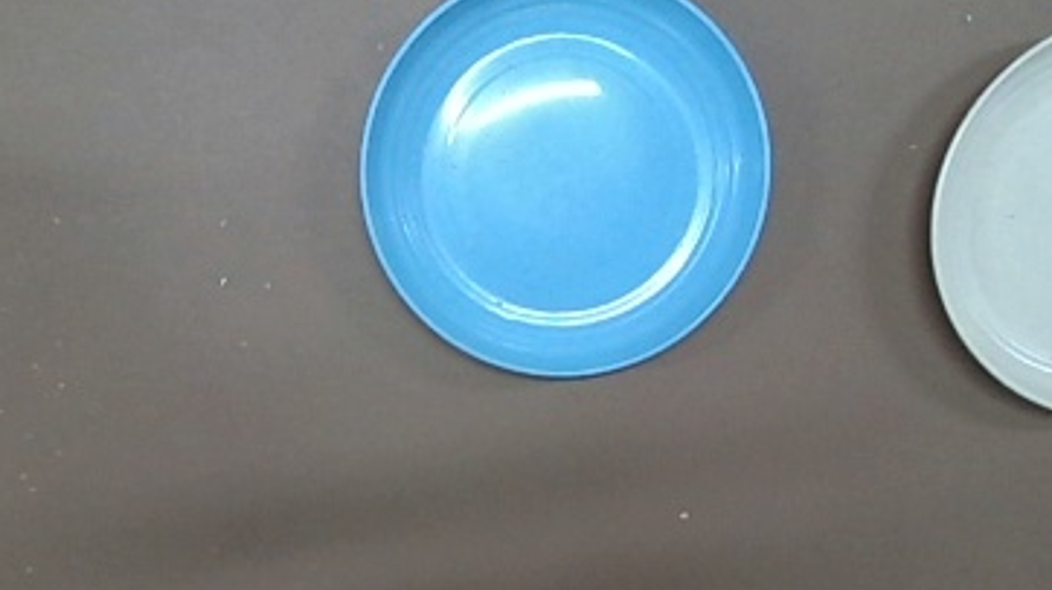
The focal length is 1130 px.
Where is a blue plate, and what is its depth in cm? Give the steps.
Pixel: (568, 140)
Endpoints: (361, 170), (768, 170)
Size in pixels = 768 - 361 = 407 px
True size ≈ 19.9 cm
Distance = focal length × true size / size in pixels = 1130 × 19.9 / 407 = 55.3 cm
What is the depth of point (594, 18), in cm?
54.7
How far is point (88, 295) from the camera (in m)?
0.59
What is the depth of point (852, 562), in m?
0.60
